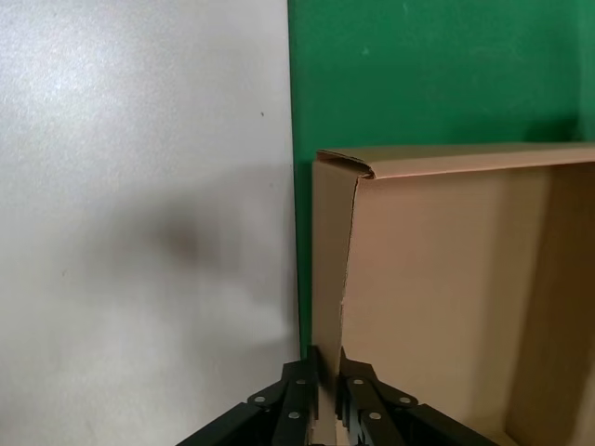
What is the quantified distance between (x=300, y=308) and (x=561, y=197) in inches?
7.62

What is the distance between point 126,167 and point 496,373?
30.3cm

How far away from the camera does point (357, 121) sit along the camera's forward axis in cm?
22.2

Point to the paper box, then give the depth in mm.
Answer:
(437,278), 222 mm

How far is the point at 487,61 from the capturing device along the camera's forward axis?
262 millimetres

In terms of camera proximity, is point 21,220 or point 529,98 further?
point 529,98

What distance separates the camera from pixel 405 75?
0.233 meters

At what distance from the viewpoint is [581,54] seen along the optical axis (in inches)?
12.14

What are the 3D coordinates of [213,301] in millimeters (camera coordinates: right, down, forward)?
(-51, 45, 215)

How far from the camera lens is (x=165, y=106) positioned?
186mm

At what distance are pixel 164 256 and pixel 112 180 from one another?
48 millimetres

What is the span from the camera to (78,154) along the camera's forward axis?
0.176 m

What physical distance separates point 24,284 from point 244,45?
6.51 inches

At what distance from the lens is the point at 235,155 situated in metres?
0.205

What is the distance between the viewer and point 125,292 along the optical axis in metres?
0.196

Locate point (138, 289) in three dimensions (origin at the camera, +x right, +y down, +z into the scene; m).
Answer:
(-0.088, 0.035, 0.198)

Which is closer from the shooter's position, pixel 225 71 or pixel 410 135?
pixel 225 71

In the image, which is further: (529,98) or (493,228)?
(529,98)
